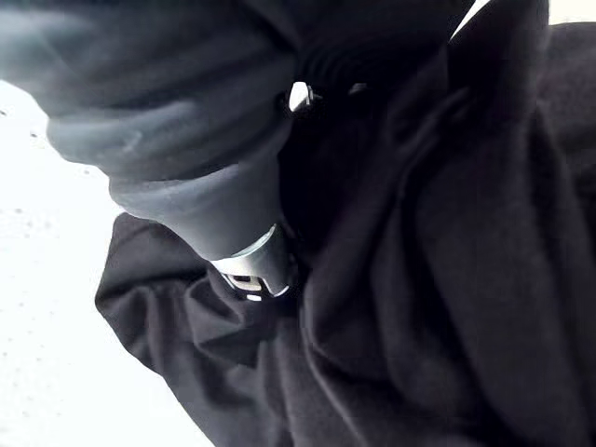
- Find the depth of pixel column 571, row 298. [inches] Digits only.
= 2.6
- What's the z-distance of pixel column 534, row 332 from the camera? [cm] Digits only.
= 6.7
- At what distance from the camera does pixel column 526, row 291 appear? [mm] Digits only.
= 69
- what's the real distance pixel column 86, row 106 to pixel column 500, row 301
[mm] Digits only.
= 93
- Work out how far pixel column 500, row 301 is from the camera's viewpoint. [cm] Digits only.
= 7.0
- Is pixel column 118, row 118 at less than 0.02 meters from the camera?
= No.
